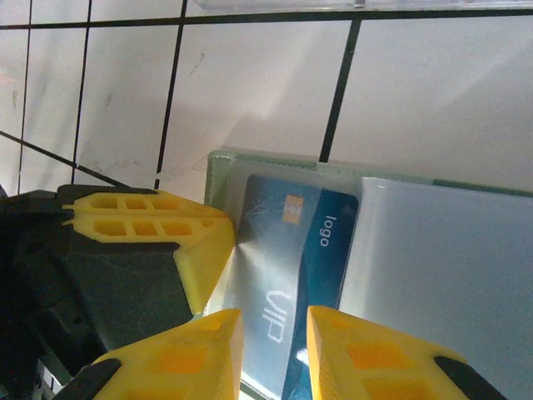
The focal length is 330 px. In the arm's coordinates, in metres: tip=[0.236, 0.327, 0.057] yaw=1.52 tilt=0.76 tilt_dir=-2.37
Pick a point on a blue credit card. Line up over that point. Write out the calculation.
Blue credit card: at (295, 232)
Where the gripper would land: (330, 296)
Error right in the picture ~ -0.014 m
Error up in the picture ~ 0.024 m
Picture right, in the arm's axes = (cos(yaw), sin(yaw)) = (cos(1.52), sin(1.52)) = (0.051, 0.999)
Picture up, in the arm's axes = (-sin(yaw), cos(yaw)) = (-0.999, 0.051)
Move = error right * picture right + error up * picture up = -0.014 * (0.051, 0.999) + 0.024 * (-0.999, 0.051) = (-0.025, -0.013) m
New position = tip + move = (0.236, 0.327) + (-0.025, -0.013) = (0.211, 0.314) m
Distance to move = sqrt((-0.025)**2 + (-0.013)**2) = 0.028 m
Lined up before moving (within 0.02 m)? 0.028 >= 0.02, so no
